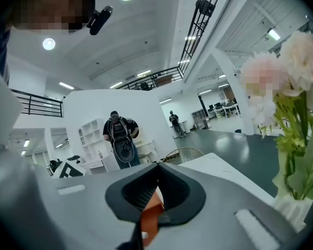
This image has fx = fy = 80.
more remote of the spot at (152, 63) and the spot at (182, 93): The spot at (152, 63).
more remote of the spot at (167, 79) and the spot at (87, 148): The spot at (167, 79).
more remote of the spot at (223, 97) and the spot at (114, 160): The spot at (223, 97).
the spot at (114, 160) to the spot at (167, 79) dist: 422 centimeters.
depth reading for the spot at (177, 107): 480 centimeters.
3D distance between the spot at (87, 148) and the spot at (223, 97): 905 centimeters.
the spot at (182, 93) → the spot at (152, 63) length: 359 centimeters.
